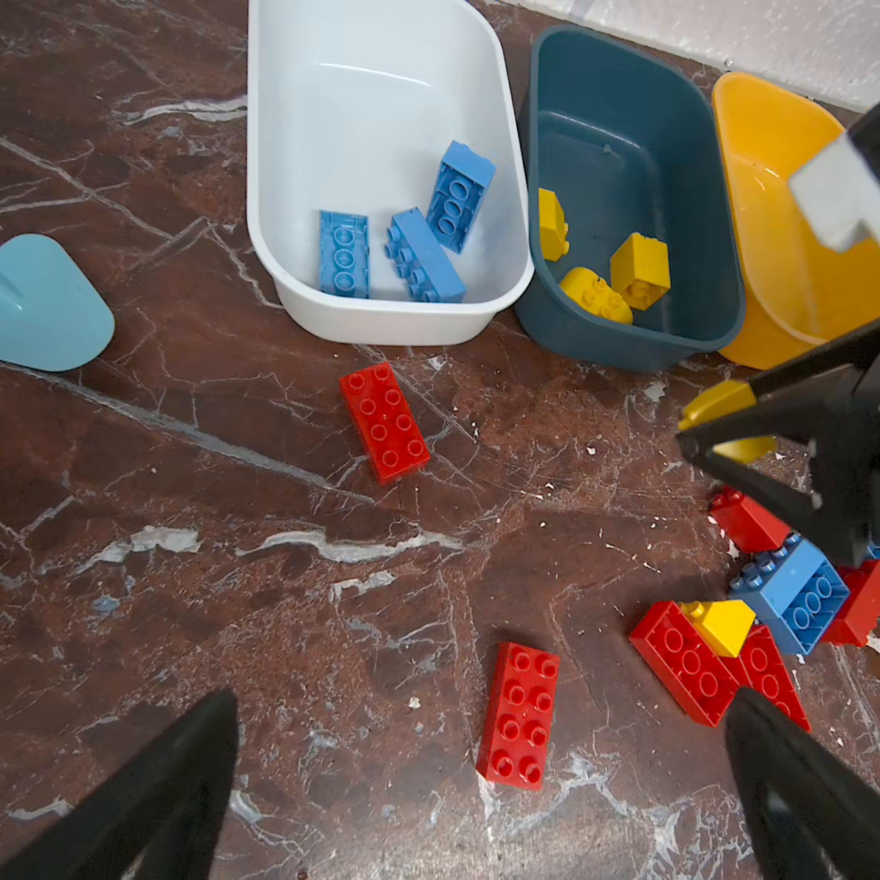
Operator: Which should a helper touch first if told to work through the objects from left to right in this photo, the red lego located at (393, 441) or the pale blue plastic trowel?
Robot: The pale blue plastic trowel
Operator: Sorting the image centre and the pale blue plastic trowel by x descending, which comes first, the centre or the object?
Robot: The centre
